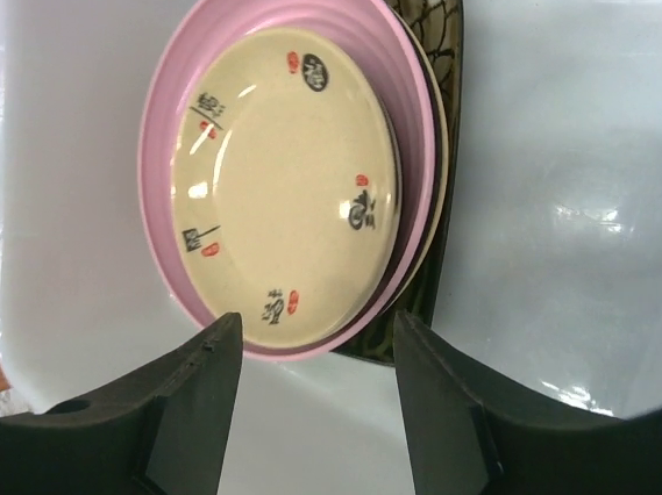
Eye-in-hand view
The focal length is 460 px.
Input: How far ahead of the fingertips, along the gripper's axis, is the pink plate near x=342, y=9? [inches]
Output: 5 inches
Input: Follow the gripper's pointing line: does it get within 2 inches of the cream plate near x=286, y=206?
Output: Yes
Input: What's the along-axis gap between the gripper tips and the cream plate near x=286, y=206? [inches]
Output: 3 inches
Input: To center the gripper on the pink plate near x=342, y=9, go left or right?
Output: Right
